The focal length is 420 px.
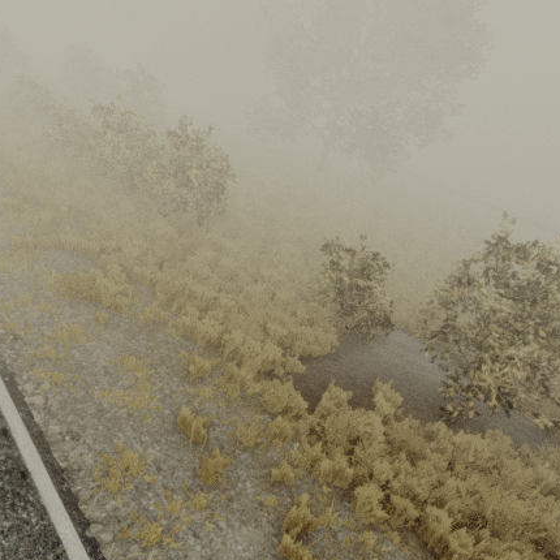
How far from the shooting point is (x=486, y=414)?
9.50 metres

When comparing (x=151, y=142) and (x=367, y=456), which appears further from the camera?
(x=151, y=142)

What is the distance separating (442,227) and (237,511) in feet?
75.1

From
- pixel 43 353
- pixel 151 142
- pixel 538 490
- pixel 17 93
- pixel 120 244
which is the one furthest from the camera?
pixel 17 93

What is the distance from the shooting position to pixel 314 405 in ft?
25.4

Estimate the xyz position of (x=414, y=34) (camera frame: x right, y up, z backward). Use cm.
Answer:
(784, 1452, -2708)

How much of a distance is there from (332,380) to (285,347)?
1.64 meters

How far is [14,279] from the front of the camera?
25.8ft

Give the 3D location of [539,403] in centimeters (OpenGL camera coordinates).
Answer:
(596, -290, -1010)

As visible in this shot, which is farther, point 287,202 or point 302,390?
point 287,202

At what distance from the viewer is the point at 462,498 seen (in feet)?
22.5

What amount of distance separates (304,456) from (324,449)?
576 mm

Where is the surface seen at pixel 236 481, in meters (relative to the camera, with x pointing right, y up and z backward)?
(-0.60, -2.73, -5.40)

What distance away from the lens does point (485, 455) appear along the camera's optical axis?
24.0ft

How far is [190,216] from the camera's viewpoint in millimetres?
13194

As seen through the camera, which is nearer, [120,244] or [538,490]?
[538,490]

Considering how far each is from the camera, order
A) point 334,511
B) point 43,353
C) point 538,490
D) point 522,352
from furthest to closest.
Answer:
1. point 522,352
2. point 538,490
3. point 43,353
4. point 334,511

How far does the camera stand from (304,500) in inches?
205

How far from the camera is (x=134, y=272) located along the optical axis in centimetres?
945

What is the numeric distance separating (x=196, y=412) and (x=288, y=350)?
10.5 feet
